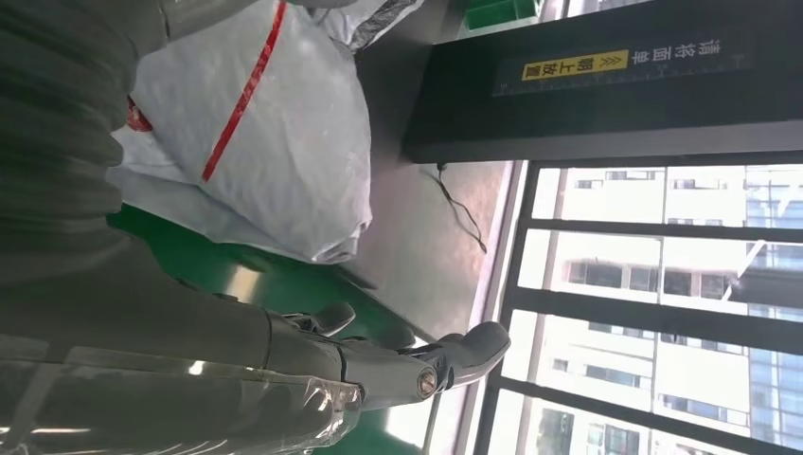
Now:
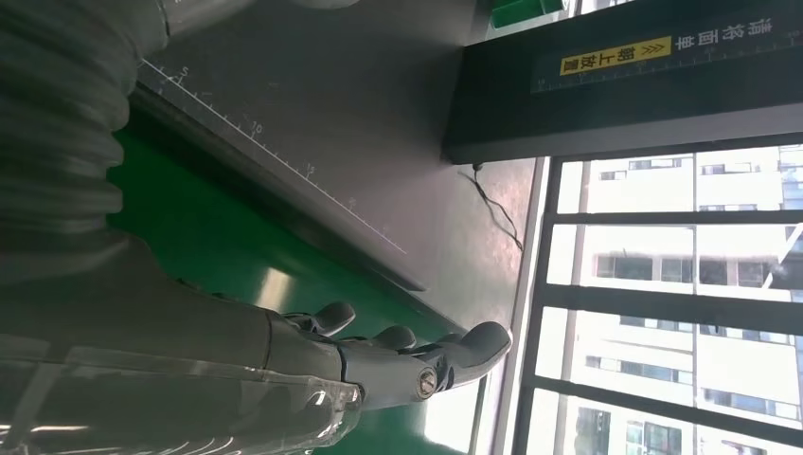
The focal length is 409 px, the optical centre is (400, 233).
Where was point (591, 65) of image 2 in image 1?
[552, 73]
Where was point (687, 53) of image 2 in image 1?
[642, 68]
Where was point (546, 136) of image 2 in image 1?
[504, 141]
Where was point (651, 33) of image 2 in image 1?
[611, 45]
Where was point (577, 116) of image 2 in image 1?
[534, 122]
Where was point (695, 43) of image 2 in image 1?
[650, 58]
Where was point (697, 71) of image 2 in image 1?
[650, 86]
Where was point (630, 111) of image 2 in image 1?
[585, 121]
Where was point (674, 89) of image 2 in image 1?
[628, 102]
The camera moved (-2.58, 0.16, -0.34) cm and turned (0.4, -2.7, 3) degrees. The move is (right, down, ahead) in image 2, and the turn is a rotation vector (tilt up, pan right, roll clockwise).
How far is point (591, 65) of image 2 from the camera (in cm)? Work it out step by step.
Match in image 1: (552, 73)
Lens distortion: small
With the camera's turn undone = (552, 73) rotated by (-0.4, 2.7, -3) degrees = (565, 65)
Disparity in x = 565 - 591 = -26 px
Pixels from centre = 565 - 400 = 165 px
Depth = (focal length * move right - pixels from centre * move ahead) / disparity = (409 * (-2.58) - 165 * (-0.34)) / (-26) = (-1055.22 - (-56.1)) / (-26) = -999.12 / (-26) = 38.4 cm
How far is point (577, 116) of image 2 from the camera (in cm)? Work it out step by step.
Match in image 1: (534, 122)
Lens distortion: small
With the camera's turn undone = (534, 122) rotated by (-0.4, 2.7, -3) degrees = (549, 116)
Disparity in x = 549 - 577 = -28 px
Pixels from centre = 549 - 400 = 149 px
Depth = (focal length * move right - pixels from centre * move ahead) / disparity = (409 * (-2.58) - 149 * (-0.34)) / (-28) = (-1055.22 - (-50.66)) / (-28) = -1004.56 / (-28) = 35.9 cm
